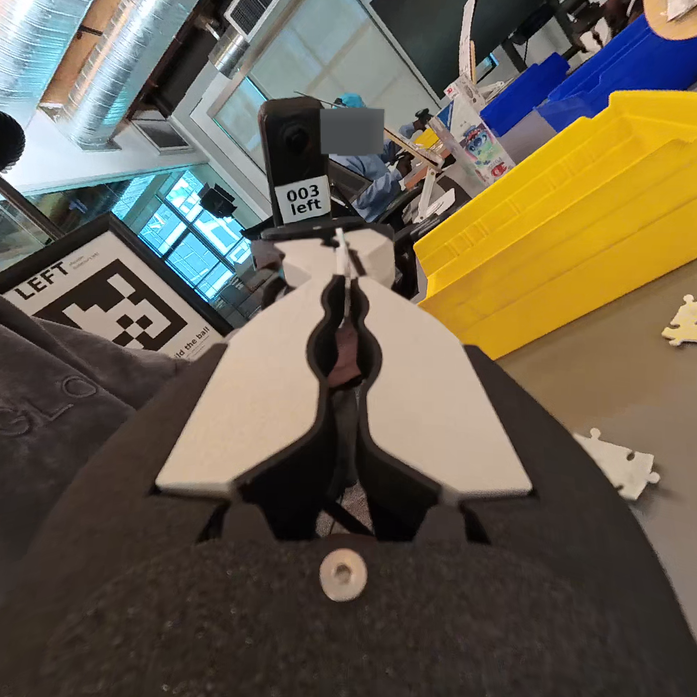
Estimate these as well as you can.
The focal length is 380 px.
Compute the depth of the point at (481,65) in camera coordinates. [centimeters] 410.6 centimeters.
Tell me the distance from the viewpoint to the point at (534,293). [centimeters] 33.4 centimeters.
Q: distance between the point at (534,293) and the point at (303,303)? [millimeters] 290 millimeters.
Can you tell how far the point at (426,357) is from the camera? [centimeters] 9.1 centimeters.
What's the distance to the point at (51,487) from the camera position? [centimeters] 25.8 centimeters.
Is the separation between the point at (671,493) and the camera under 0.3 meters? Yes.
